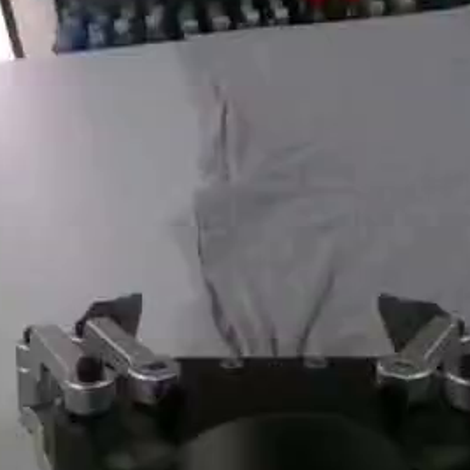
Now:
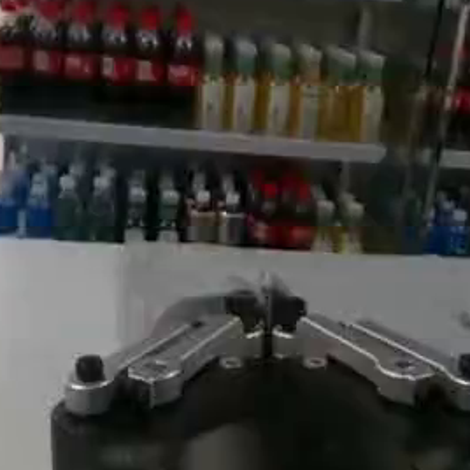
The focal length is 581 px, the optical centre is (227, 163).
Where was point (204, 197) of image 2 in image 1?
[254, 17]
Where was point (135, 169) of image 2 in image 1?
[183, 2]
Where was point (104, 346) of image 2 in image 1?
[183, 105]
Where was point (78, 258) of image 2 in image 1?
[146, 54]
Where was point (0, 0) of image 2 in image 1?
out of view
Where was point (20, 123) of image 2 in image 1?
out of view
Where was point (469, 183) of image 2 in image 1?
out of view
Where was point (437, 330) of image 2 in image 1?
out of view
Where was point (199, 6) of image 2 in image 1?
out of view
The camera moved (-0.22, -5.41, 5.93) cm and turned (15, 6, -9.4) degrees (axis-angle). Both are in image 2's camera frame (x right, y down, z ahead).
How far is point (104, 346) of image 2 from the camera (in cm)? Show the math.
In image 1: (183, 105)
Lens distortion: small
Corrected for the turn = (183, 105) rotated by (-15, -6, 9.4) degrees = (118, 246)
Shift in y = 246 - 346 = -100 px
Pixels from centre = 246 - 163 = 83 px
Depth = (focal length * move down - pixels from centre * move ahead) / shift = (581 * (-5.41) - 83 * 5.93) / (-100) = (-3143.21 - 492.19) / (-100) = -3635.4 / (-100) = 36.4 cm
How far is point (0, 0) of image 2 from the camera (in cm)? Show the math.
In image 1: out of view, so can't triangulate
Estimated depth ≈ 118.3 cm
